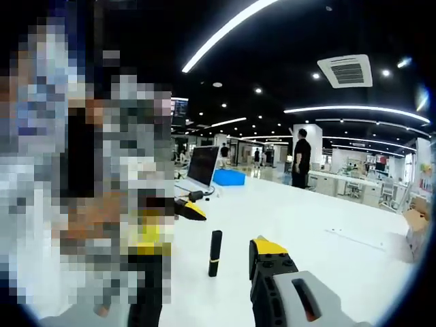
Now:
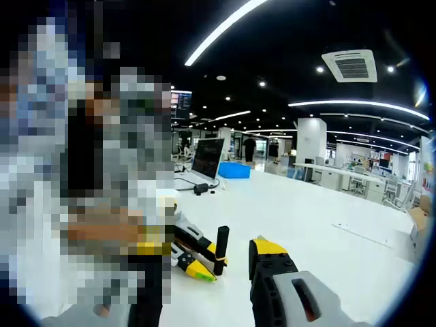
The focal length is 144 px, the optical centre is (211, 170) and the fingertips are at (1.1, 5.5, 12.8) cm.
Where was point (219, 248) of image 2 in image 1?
[213, 251]
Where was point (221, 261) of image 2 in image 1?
[215, 263]
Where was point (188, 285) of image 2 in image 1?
[184, 287]
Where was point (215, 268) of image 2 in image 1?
[210, 269]
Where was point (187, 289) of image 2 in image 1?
[183, 290]
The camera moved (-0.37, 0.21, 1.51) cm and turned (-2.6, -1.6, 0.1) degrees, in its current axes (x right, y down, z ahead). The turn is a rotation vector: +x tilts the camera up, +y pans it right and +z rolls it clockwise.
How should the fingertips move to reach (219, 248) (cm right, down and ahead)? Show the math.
Same point in image 1: (213, 251)
Lens distortion: too large to triangulate
Estimated depth ≈ 18.6 cm
Right of the camera ≈ 1.2 cm
Down from the camera ≈ 11.3 cm
From the fingertips = (right, down, depth) − fingertips = (1.2, 11.3, 18.6) − (1.1, 5.5, 12.8) = (0.1, 5.8, 5.8) cm
Between the fingers? no
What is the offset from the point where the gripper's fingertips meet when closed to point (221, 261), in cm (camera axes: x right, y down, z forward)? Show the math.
Same point in image 1: (215, 263)
Lens distortion: too large to triangulate
Estimated depth ≈ 19.5 cm
Right of the camera ≈ 1.6 cm
Down from the camera ≈ 14.3 cm
From the fingertips = (right, down, depth) − fingertips = (1.6, 14.3, 19.5) − (1.1, 5.5, 12.8) = (0.5, 8.8, 6.7) cm
Between the fingers? no
